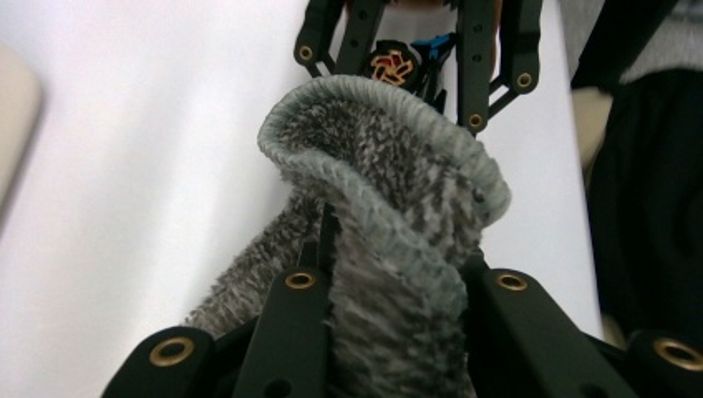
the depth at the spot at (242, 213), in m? ~0.198 m
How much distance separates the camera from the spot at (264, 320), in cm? ~6.2 cm
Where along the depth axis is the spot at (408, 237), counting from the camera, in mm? ~72 mm
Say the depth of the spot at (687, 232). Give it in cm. ~23.1 cm
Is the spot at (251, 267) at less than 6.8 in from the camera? yes
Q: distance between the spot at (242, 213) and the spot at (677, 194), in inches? ~11.4 in
